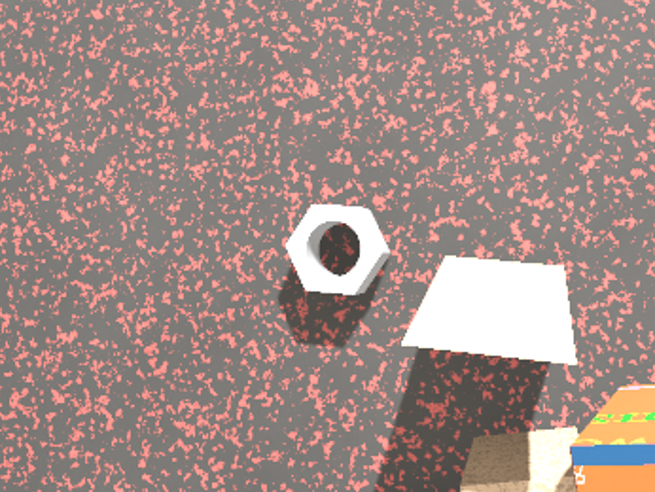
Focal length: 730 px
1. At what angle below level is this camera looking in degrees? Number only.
75
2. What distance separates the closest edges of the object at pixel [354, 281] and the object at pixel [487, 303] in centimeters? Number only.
2.1
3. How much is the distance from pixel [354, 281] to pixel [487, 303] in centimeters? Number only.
6.0
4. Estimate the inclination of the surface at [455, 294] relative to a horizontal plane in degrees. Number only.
76
